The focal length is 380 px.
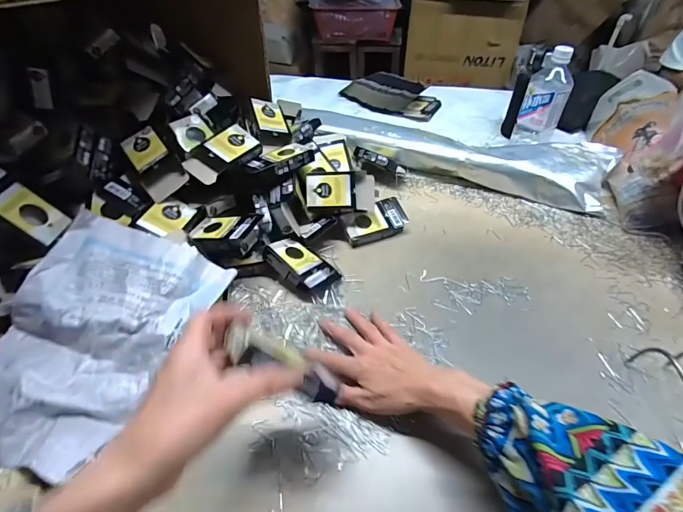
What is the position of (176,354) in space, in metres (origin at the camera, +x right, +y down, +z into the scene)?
(-0.109, 0.066, 0.253)

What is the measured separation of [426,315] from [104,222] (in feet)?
1.308

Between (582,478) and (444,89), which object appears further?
(444,89)

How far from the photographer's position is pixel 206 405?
22.7 cm

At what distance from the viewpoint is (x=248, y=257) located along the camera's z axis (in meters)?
0.520

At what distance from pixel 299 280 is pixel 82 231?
0.248m

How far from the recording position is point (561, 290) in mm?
503

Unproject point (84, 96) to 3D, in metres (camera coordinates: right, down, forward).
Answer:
(-0.348, -0.216, 0.546)

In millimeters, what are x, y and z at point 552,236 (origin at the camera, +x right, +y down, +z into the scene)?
(339, -30, 590)

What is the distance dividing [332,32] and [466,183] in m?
1.767

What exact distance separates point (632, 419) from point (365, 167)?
1.797 feet

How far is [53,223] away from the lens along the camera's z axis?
448mm

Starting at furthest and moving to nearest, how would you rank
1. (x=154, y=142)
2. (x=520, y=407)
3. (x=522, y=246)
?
(x=522, y=246) > (x=154, y=142) > (x=520, y=407)

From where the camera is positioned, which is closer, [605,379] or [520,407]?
[520,407]

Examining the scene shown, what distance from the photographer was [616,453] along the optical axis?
23.1 centimetres

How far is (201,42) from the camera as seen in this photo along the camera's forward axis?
1.998ft

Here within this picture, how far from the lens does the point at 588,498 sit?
21.1 cm

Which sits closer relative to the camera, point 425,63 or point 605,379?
point 605,379

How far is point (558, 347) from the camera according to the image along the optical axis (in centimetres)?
45.0

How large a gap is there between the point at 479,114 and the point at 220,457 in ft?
2.970

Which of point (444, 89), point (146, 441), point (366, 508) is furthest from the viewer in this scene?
point (444, 89)

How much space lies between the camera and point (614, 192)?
656 millimetres

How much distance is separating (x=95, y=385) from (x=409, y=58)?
90.49 inches
